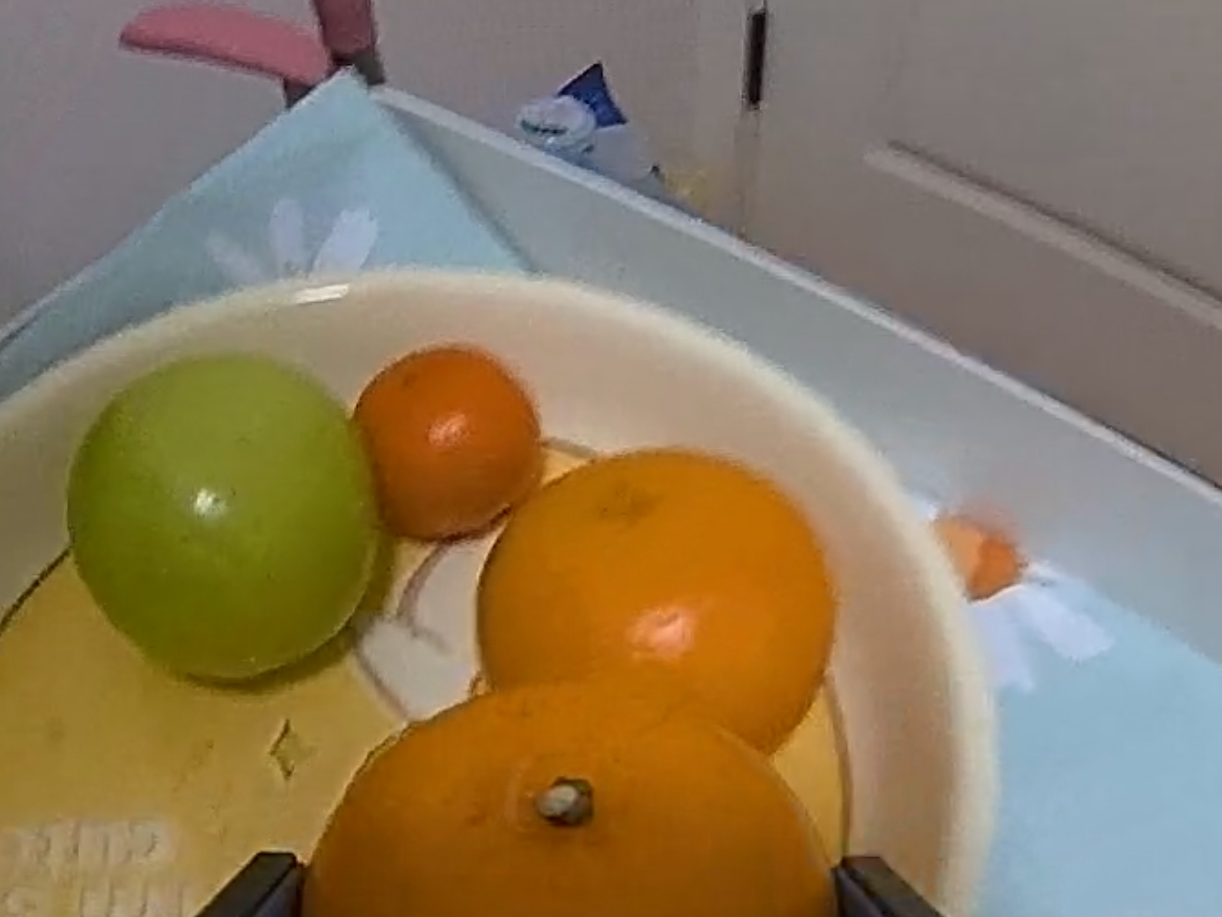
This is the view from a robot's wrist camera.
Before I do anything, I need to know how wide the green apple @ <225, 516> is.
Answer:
5.4 cm
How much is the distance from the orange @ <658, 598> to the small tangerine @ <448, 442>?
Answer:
6.3 cm
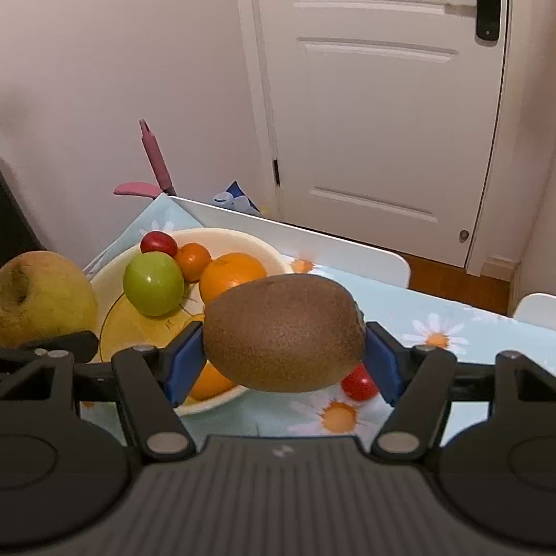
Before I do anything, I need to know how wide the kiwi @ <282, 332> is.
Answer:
5.6 cm
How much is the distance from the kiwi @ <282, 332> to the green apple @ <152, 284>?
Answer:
23.1 cm
